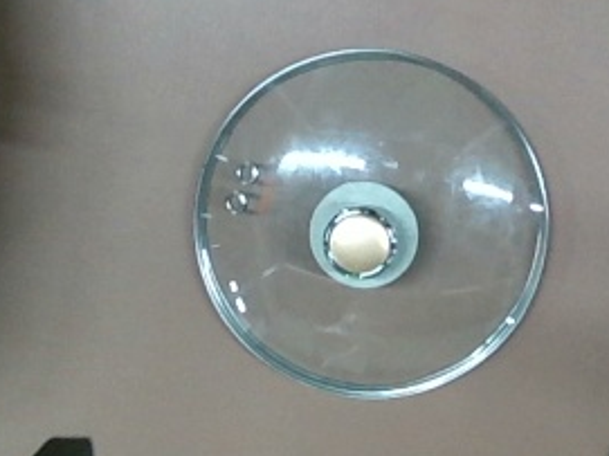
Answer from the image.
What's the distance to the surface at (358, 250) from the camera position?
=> 21.7 inches
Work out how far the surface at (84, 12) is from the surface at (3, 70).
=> 2.8 inches
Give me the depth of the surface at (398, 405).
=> 24.5 inches
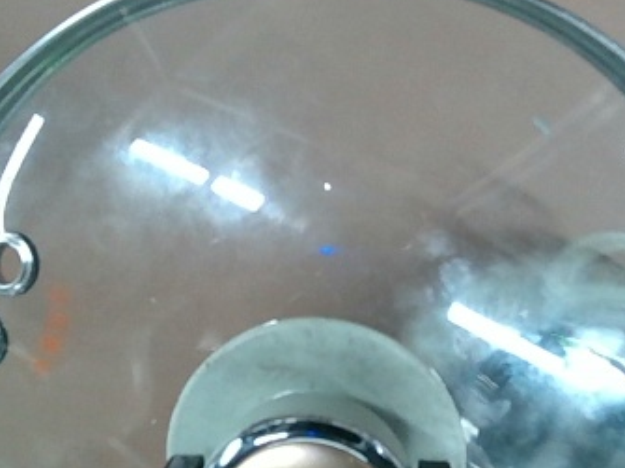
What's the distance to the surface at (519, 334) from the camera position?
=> 10.8 inches
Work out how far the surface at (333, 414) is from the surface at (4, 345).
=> 4.5 inches
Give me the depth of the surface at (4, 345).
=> 8.7 inches
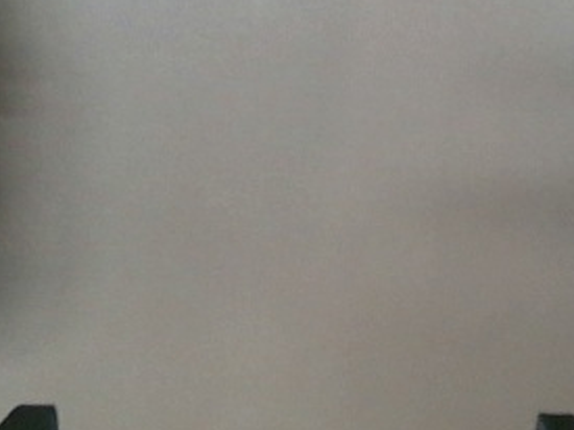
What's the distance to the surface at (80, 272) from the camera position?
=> 26.0 inches
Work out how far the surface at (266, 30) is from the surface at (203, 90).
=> 2.6 inches
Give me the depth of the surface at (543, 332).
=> 25.1 inches
